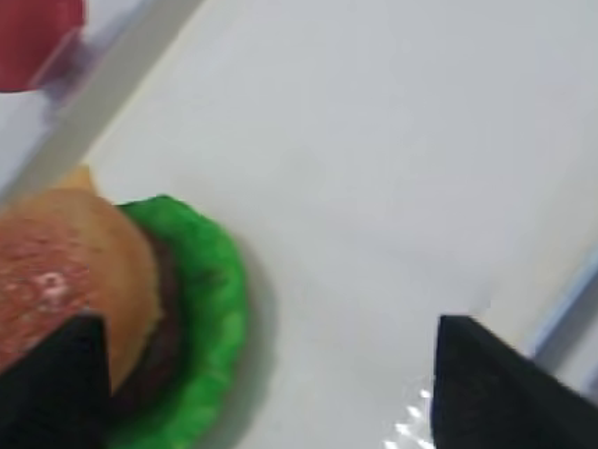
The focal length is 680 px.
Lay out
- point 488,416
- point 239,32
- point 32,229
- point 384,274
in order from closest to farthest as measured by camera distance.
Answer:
1. point 488,416
2. point 32,229
3. point 384,274
4. point 239,32

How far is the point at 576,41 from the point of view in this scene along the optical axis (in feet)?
0.896

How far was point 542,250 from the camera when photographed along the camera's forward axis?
251mm

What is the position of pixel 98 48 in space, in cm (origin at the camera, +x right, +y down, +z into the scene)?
(-10.6, -9.3, 35.5)

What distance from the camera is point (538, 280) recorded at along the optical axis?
0.814ft

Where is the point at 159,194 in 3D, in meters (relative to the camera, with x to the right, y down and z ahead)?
(-0.062, -0.013, 0.300)

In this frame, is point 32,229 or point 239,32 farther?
point 239,32

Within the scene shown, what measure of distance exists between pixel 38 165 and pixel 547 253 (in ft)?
0.818

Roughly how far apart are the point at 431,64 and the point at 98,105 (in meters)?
0.174

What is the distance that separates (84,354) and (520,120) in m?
0.213

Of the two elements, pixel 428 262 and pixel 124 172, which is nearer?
pixel 428 262

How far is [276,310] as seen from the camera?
28.2 centimetres

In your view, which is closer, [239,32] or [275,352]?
[275,352]

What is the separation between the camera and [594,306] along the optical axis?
23.8cm

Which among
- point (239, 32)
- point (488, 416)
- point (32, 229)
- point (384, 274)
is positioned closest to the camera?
point (488, 416)

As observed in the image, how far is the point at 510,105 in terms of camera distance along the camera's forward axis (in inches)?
10.79

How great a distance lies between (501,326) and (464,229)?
0.129ft

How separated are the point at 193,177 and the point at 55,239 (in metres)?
0.095

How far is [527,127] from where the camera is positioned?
0.269m

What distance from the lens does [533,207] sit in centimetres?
25.8

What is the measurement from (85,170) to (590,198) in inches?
7.95

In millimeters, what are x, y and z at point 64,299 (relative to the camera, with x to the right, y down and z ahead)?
(-81, 26, 233)

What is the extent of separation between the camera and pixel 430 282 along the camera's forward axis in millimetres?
262
